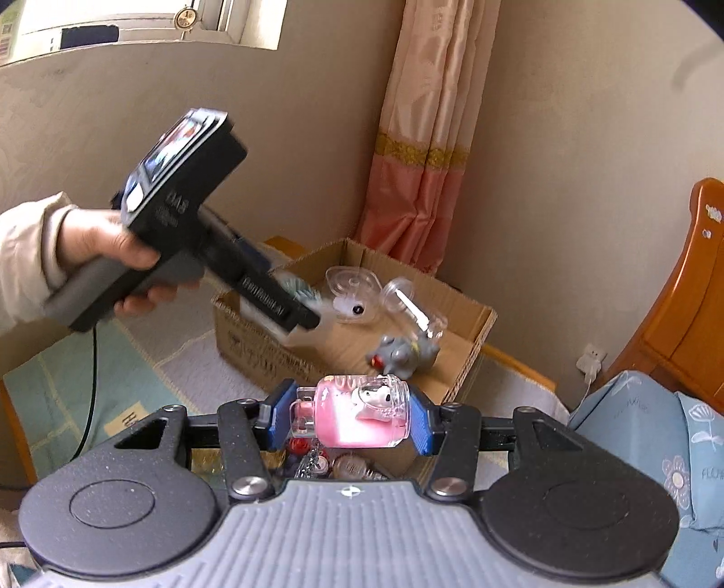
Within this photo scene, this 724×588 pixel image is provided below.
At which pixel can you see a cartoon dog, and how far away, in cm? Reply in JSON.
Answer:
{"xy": [358, 414], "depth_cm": 12.1}

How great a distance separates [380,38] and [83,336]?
84.1 cm

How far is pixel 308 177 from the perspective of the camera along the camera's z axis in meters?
0.705

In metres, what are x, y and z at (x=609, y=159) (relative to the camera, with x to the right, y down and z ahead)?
(0.751, -0.438, 0.688)

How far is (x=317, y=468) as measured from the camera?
10.43 inches

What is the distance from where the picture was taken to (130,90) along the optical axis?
0.303 metres

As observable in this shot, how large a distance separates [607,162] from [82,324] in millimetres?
1157

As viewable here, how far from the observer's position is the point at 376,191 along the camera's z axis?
2.768 feet

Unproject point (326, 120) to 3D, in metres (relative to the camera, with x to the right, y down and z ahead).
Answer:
(-0.051, -0.411, 0.649)

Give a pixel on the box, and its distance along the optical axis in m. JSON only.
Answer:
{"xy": [254, 344], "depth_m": 0.320}

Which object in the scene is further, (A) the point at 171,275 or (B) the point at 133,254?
(A) the point at 171,275

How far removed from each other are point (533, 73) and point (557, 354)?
0.943 metres

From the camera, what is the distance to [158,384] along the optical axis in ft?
1.064

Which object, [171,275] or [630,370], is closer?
[171,275]

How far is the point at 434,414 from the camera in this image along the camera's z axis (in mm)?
99

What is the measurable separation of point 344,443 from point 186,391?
0.274 meters

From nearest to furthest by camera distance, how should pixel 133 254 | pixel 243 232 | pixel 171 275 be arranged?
pixel 133 254 < pixel 171 275 < pixel 243 232

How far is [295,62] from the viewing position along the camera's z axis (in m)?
0.490

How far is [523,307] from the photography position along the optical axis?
1.051 metres
